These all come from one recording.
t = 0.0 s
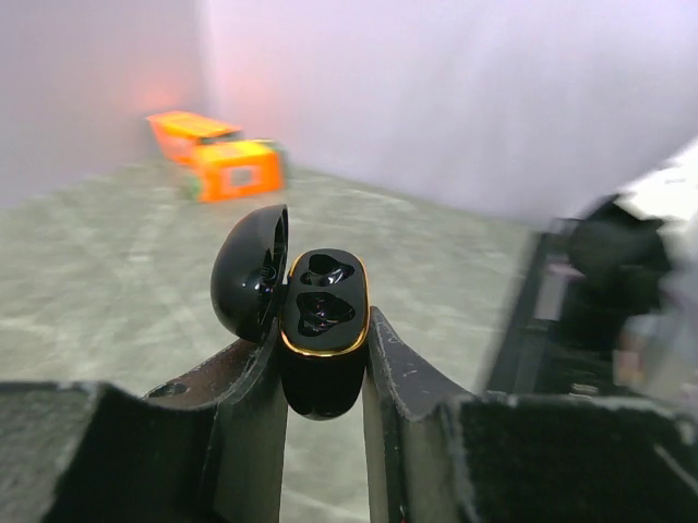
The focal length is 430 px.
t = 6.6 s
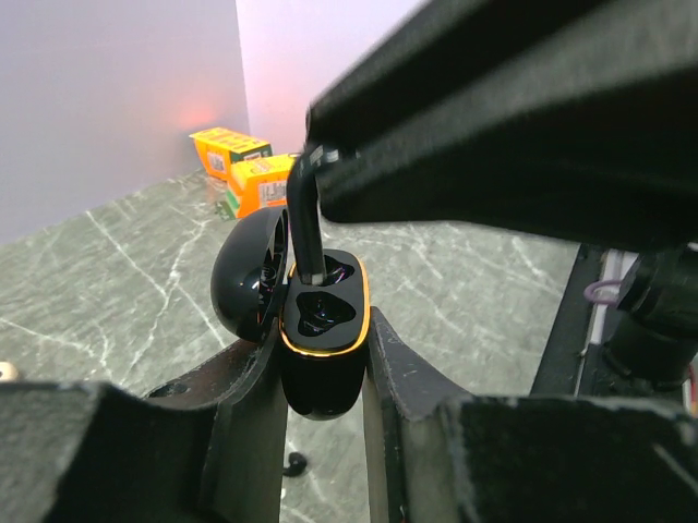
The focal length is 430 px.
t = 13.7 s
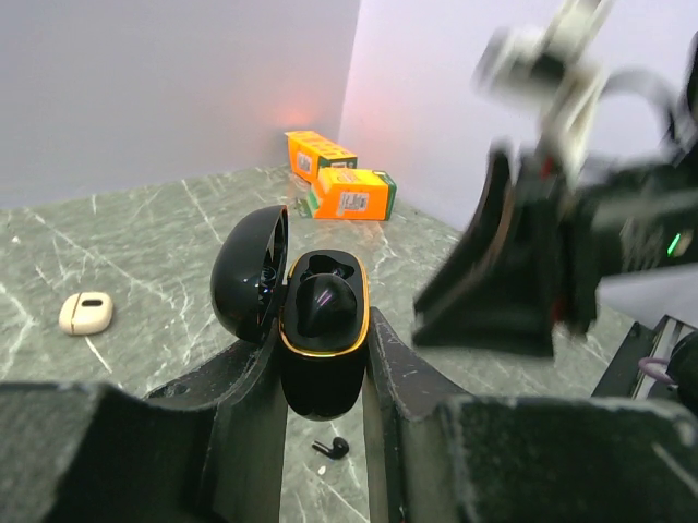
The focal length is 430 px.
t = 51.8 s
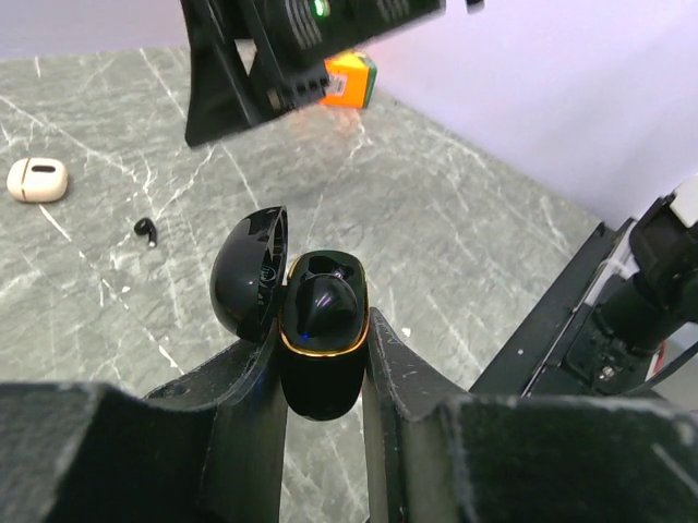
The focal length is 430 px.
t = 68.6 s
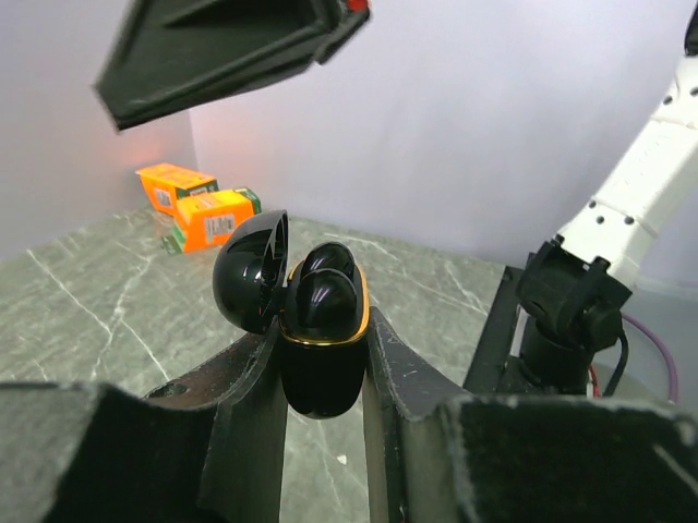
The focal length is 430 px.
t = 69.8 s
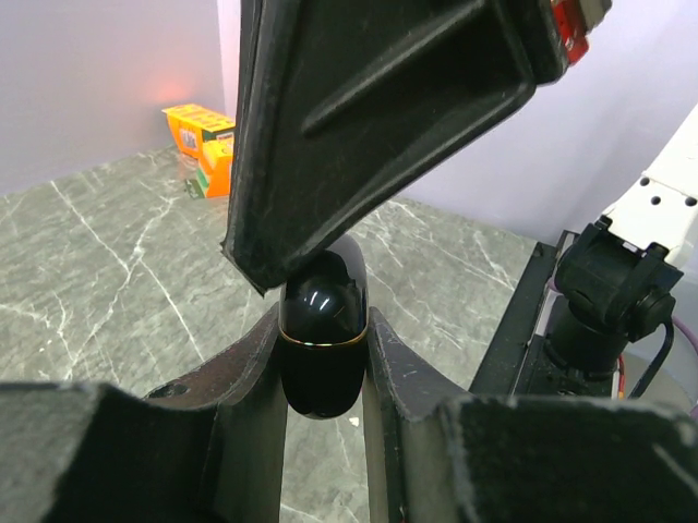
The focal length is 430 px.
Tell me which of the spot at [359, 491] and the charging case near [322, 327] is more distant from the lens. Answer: Given the spot at [359, 491] and the charging case near [322, 327], the farther one from the lens is the spot at [359, 491].
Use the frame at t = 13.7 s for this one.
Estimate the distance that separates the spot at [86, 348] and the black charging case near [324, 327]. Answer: The distance of the spot at [86, 348] from the black charging case near [324, 327] is about 40.1 cm.
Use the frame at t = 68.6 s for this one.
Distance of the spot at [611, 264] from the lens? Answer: The estimated depth of the spot at [611, 264] from the camera is 35.4 cm.
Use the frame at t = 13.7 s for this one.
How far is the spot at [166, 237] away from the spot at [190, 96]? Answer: Going straight from the spot at [166, 237] to the spot at [190, 96] covers 26.6 cm.
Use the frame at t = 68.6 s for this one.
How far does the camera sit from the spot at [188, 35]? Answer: The scene depth at the spot at [188, 35] is 14.0 cm.
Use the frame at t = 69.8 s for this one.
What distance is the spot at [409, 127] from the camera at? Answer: The depth of the spot at [409, 127] is 9.6 cm.
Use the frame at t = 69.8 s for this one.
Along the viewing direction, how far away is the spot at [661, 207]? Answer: The distance from the camera to the spot at [661, 207] is 32.8 cm.
